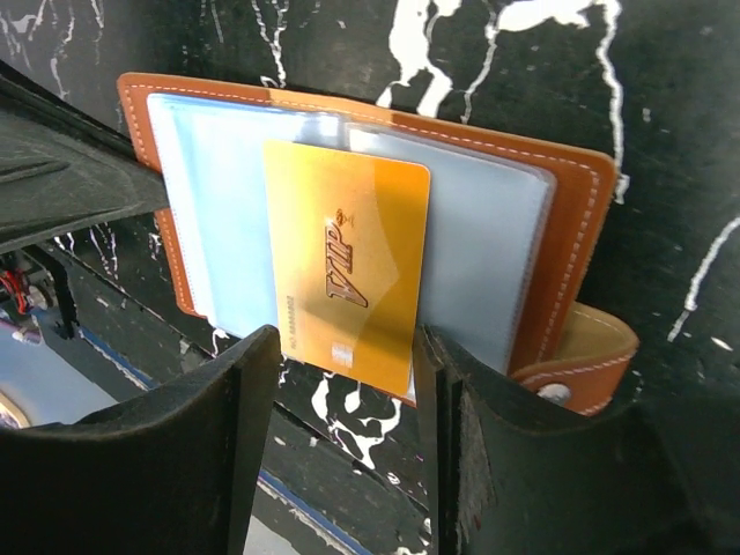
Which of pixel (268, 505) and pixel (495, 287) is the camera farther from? pixel (268, 505)
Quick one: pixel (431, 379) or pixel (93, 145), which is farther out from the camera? pixel (93, 145)
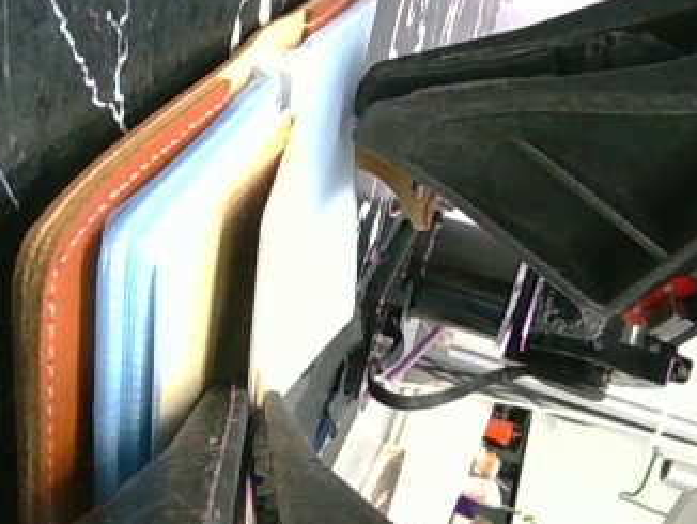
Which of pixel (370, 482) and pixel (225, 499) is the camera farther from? pixel (370, 482)
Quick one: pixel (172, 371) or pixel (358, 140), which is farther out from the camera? pixel (358, 140)
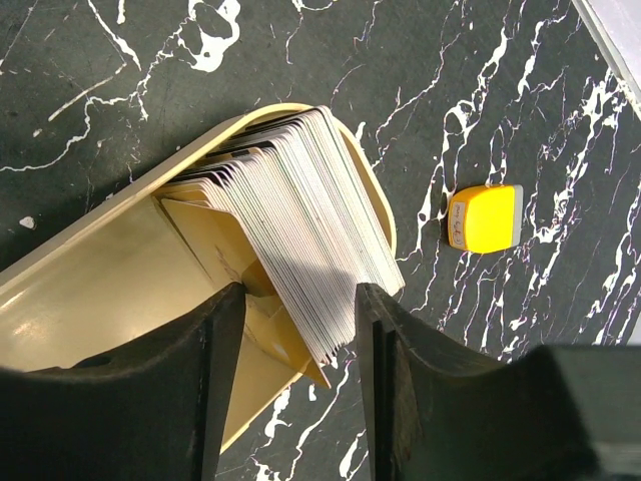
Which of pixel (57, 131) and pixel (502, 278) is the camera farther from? pixel (502, 278)
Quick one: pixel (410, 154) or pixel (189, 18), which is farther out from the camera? pixel (410, 154)
